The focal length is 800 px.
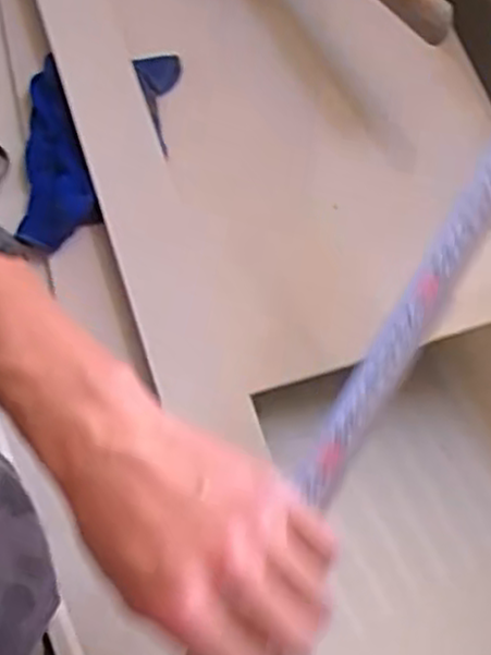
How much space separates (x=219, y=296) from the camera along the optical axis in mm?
937

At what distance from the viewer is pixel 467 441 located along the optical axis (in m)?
0.74

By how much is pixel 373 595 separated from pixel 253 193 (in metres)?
0.46

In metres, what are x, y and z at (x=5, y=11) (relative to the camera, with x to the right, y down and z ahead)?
(-0.228, -0.302, 0.744)

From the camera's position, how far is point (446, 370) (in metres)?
0.76

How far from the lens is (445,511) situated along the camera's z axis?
2.252 feet

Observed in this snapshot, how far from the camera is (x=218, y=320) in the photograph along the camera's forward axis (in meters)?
0.94

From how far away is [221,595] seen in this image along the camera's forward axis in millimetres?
346

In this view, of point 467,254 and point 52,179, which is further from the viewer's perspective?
point 52,179

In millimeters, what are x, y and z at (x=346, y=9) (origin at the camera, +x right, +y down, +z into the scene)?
(93, -291, 697)

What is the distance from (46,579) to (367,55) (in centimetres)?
52.7

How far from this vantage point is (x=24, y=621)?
48.2 centimetres

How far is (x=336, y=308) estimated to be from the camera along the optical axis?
0.92 m

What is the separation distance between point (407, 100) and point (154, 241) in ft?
1.13

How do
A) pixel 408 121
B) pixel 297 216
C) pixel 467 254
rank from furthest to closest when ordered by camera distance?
pixel 297 216
pixel 408 121
pixel 467 254

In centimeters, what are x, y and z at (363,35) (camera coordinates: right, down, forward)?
(11.0, -27.3, 71.5)

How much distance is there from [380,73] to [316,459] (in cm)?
46.7

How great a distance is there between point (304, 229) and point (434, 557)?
0.39 m

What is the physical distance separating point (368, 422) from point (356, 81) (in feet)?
1.51

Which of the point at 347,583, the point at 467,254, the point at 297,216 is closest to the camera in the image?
the point at 467,254

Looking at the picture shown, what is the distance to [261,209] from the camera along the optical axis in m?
0.90

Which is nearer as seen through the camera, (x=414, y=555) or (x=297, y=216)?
(x=414, y=555)

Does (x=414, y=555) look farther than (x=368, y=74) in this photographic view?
No
